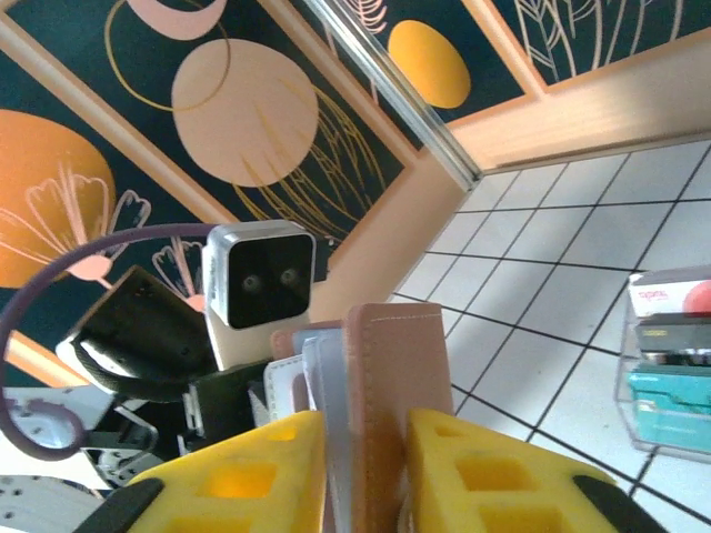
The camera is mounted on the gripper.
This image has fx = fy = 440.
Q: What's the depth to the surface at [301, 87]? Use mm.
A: 798mm
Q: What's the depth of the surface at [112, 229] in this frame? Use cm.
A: 69.3cm
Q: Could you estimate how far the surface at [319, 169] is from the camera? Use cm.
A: 82.6cm
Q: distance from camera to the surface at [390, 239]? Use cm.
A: 89.2cm
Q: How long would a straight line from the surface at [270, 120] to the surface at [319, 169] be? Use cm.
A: 12.3cm
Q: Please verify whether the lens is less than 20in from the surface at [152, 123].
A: no
